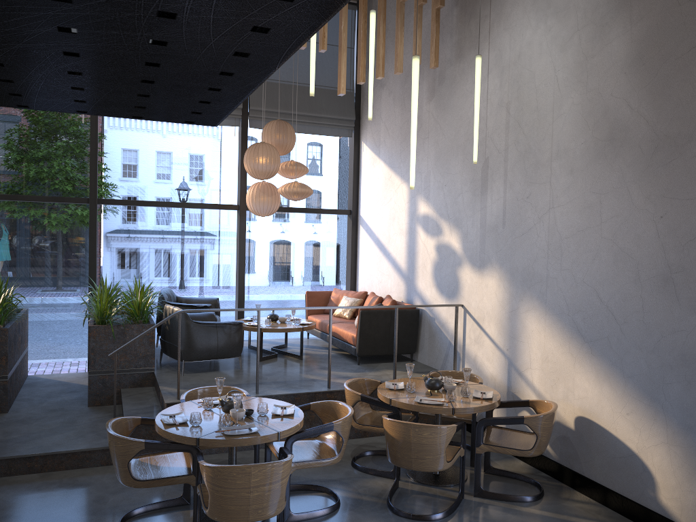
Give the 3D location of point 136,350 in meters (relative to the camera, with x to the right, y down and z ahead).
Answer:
(-2.38, 1.01, 6.81)

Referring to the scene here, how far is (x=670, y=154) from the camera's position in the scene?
14.3ft

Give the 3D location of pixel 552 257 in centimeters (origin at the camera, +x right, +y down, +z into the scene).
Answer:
(186, -3, 550)

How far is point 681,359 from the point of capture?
14.0 ft

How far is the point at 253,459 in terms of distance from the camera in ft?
18.7

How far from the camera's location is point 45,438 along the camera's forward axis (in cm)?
561

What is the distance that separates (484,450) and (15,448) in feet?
13.4

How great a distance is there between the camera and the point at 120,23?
1.91 feet

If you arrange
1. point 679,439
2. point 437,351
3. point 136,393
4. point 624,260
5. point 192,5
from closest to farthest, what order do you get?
1. point 192,5
2. point 679,439
3. point 624,260
4. point 136,393
5. point 437,351

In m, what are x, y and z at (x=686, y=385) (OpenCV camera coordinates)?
(2.37, 0.87, 4.22)

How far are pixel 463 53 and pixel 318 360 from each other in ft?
13.5

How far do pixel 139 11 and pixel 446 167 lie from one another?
6873mm

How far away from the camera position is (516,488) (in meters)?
5.18

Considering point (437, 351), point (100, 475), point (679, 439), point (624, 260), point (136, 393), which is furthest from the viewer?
point (437, 351)

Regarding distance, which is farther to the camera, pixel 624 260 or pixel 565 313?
pixel 565 313

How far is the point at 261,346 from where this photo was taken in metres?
7.56

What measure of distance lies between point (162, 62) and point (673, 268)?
4444 millimetres

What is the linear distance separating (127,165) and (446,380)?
21.9 metres

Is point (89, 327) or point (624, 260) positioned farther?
point (89, 327)

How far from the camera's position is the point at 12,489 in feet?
16.0

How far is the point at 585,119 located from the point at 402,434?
3.05 m

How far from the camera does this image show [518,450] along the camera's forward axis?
4880mm

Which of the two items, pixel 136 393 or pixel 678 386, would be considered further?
pixel 136 393
